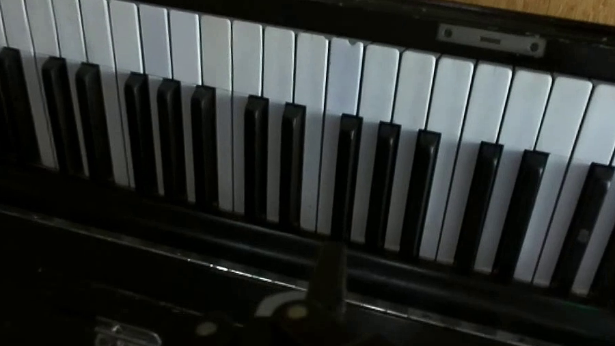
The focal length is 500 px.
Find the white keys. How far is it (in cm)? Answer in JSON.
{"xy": [414, 83], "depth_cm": 32.1}
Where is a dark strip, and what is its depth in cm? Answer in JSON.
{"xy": [264, 247], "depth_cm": 37.5}
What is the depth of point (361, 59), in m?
0.324
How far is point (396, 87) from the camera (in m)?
0.327
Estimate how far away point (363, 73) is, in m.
0.327
